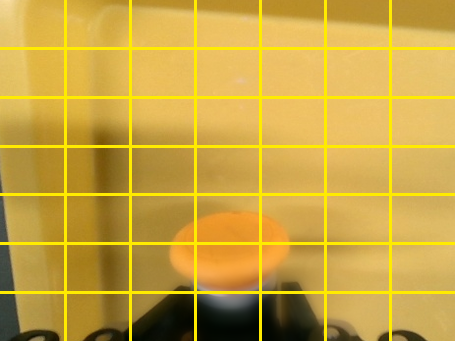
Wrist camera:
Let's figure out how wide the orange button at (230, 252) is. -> 0.041 m.
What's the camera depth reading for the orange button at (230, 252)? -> 0.129 m.
